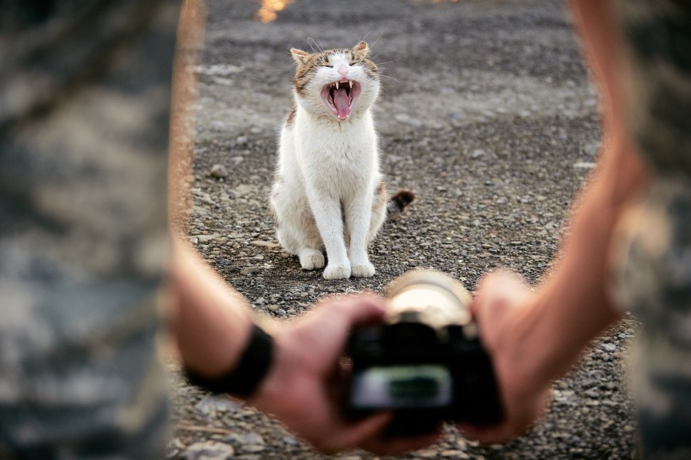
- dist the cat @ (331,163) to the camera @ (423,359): 86.0 centimeters
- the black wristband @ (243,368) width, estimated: 2.4 centimeters
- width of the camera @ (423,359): 12.7 centimeters
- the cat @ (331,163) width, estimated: 21.4 centimeters
